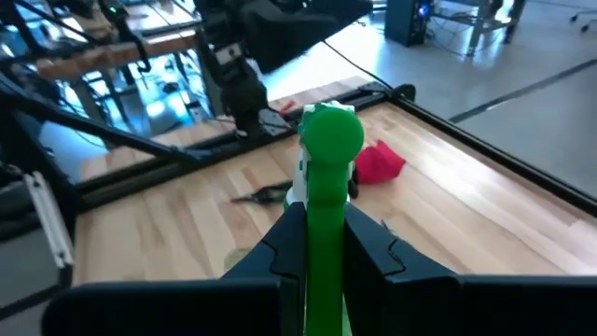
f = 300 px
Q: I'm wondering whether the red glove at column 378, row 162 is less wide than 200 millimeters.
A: yes
